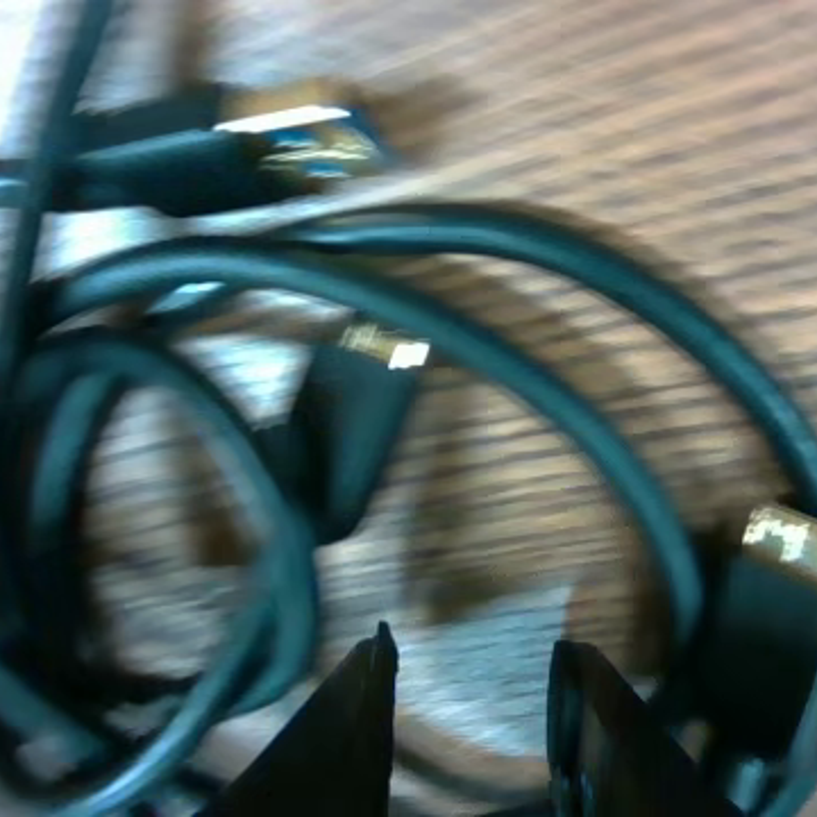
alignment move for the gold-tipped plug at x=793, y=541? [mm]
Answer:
35 to the right, then 23 up
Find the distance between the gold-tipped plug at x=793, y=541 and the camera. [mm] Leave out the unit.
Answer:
82
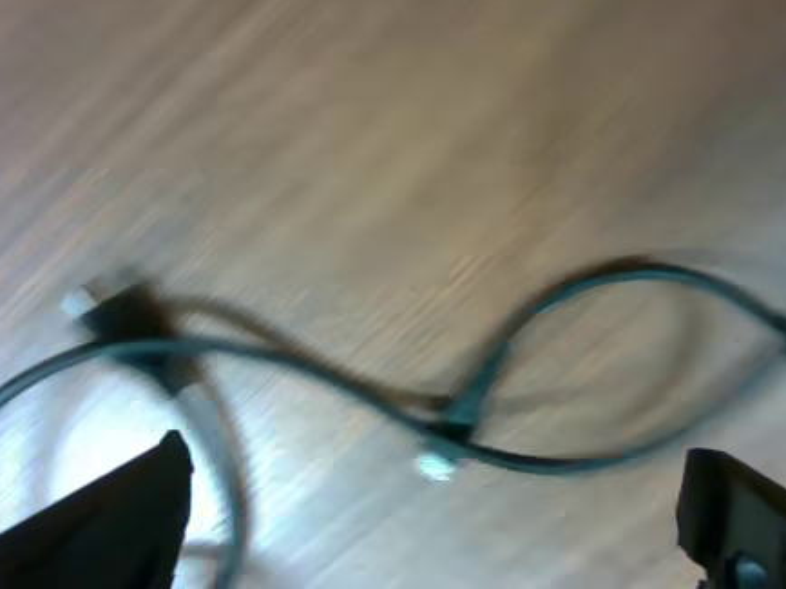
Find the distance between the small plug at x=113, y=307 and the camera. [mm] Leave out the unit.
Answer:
221
